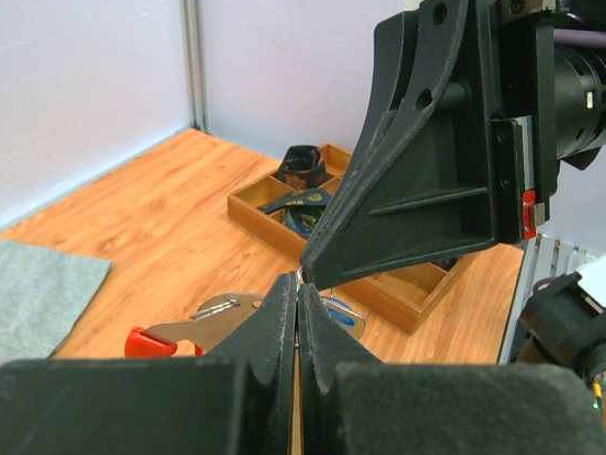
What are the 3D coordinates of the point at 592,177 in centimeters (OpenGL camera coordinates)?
(44.8, 7.8, -66.1)

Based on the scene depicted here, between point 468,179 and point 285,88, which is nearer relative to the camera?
point 468,179

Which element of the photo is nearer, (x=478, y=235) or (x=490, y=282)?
(x=478, y=235)

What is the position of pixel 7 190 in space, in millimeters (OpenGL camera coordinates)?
(-458, 58, -652)

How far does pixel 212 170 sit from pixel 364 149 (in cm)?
67.0

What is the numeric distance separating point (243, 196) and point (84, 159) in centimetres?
30.6

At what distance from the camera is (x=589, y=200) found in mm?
680

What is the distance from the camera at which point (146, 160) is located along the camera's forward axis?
0.82 meters

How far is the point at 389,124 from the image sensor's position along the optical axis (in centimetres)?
17.5

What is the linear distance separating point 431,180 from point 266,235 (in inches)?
19.52

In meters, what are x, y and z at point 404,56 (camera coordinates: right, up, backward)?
(0.042, 0.071, -0.178)

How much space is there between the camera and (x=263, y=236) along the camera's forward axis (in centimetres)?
66.1

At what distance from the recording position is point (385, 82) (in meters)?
0.18

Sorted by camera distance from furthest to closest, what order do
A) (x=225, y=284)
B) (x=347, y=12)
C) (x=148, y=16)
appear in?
(x=148, y=16), (x=347, y=12), (x=225, y=284)

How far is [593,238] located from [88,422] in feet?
2.75

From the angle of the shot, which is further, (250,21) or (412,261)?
(250,21)

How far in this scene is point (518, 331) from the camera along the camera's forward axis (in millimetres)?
561

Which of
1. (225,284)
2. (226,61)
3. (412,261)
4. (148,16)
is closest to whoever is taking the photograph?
(412,261)

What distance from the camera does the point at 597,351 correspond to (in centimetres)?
40.3

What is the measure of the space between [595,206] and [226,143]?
0.68m

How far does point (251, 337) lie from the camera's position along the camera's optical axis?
92 mm

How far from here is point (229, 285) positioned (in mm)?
592

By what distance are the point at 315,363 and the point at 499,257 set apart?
68.6 cm
